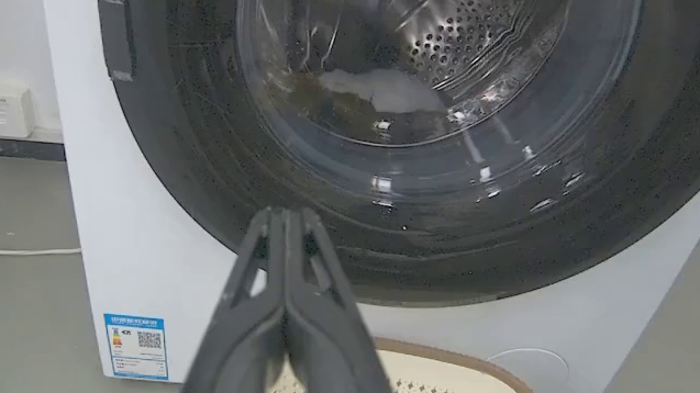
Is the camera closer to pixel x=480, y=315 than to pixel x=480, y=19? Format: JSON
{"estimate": false}
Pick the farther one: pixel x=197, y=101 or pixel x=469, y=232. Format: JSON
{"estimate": "pixel x=469, y=232"}
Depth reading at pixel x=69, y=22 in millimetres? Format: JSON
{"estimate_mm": 404}
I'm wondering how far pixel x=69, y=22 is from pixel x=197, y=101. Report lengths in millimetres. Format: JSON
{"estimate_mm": 118}
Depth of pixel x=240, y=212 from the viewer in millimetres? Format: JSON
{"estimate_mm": 472}
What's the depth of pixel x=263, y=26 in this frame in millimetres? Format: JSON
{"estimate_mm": 442}
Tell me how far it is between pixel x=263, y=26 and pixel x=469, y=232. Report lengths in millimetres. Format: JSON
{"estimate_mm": 255}
